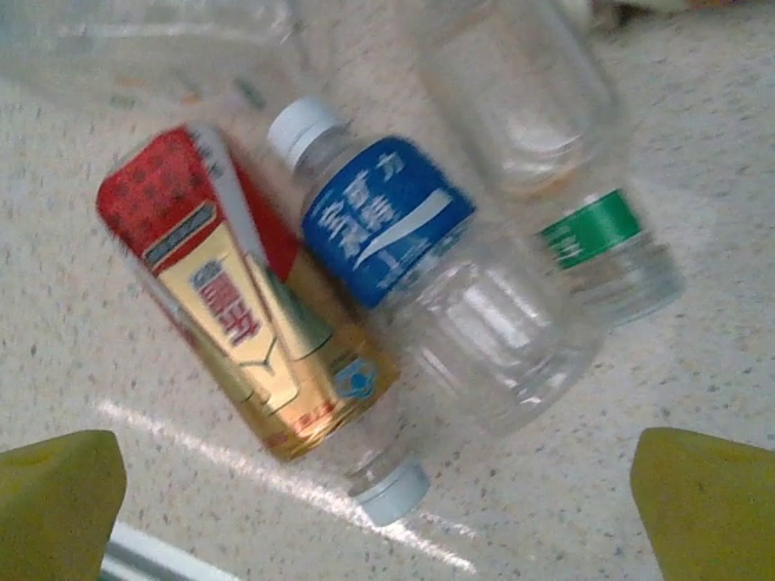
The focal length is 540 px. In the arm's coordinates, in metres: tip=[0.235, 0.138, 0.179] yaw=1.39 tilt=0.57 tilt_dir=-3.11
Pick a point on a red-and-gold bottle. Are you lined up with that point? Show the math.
Red-and-gold bottle: pixel (244, 302)
Spot straight below the gripper: (417, 370)
Offset right in the image ≈ -0.064 m
Offset up in the image ≈ 0.029 m
Image right, in the arm's axes = (cos(yaw), sin(yaw)) = (cos(1.39), sin(1.39)) = (0.180, 0.984)
Image up, in the arm's axes = (-sin(yaw), cos(yaw)) = (-0.984, 0.180)
Move = offset right · image right + offset up · image up = -0.064 · (0.180, 0.984) + 0.029 · (-0.984, 0.180) = (-0.040, -0.058) m
Goal = tip + move = (0.235, 0.138) + (-0.040, -0.058) = (0.195, 0.080) m
Distance to move = √((-0.040)² + (-0.058)²) = 0.070 m
Lined up (within 0.02 m)? 0.070 ≥ 0.02, so no
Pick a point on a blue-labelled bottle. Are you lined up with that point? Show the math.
Blue-labelled bottle: pixel (400, 233)
Spot straight below the gripper: (417, 370)
Offset right in the image ≈ -0.005 m
Offset up in the image ≈ 0.053 m
Image right, in the arm's axes = (cos(yaw), sin(yaw)) = (cos(1.39), sin(1.39)) = (0.180, 0.984)
Image up, in the arm's axes = (-sin(yaw), cos(yaw)) = (-0.984, 0.180)
Move = offset right · image right + offset up · image up = -0.005 · (0.180, 0.984) + 0.053 · (-0.984, 0.180) = (-0.053, 0.005) m
Goal = tip + move = (0.235, 0.138) + (-0.053, 0.005) = (0.182, 0.143) m
Distance to move = √((-0.053)² + 0.005²) = 0.053 m
Lined up (within 0.02 m)? 0.053 ≥ 0.02, so no
